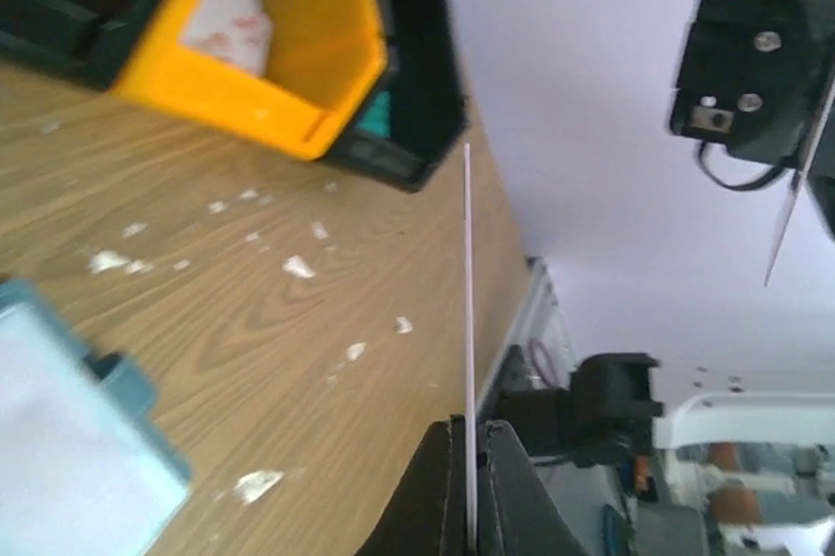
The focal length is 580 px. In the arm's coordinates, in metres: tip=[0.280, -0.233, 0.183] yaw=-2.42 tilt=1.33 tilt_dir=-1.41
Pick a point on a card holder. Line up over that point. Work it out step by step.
Card holder: pixel (66, 427)
Spot straight below the gripper: left of the image
Error right in the image ≈ 0.025 m
Error up in the image ≈ 0.026 m
Image right, in the arm's axes = (cos(yaw), sin(yaw)) = (cos(-2.42), sin(-2.42)) = (-0.751, -0.661)
Image up, in the arm's axes = (-sin(yaw), cos(yaw)) = (0.661, -0.751)
Move = error right · image right + error up · image up = 0.025 · (-0.751, -0.661) + 0.026 · (0.661, -0.751) = (-0.002, -0.036) m
Goal = tip + move = (0.280, -0.233) + (-0.002, -0.036) = (0.278, -0.269) m
Distance to move = √((-0.002)² + (-0.036)²) = 0.036 m
Lined up before moving (within 0.02 m)? 0.036 ≥ 0.02, so no
